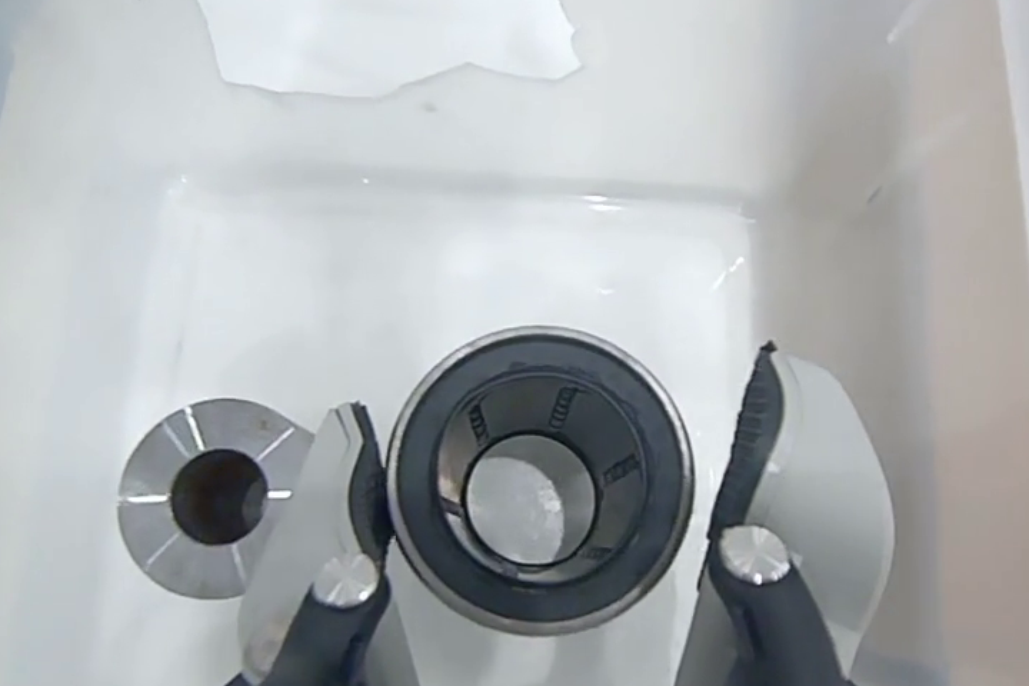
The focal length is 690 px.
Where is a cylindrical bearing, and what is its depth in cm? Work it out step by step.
Position in the image: (205, 482)
Edge pixels: (158, 582), (245, 401)
Apparent size = sqrt((245 - 158)^2 + (582 - 401)^2) = 201 px
Real size: about 3.7 cm
Distance = focal length * real size / apparent size = 690 * 3.7 / 201 = 12.7 cm
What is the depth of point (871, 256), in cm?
14.7
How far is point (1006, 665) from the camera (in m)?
0.100
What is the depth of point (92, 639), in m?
0.169
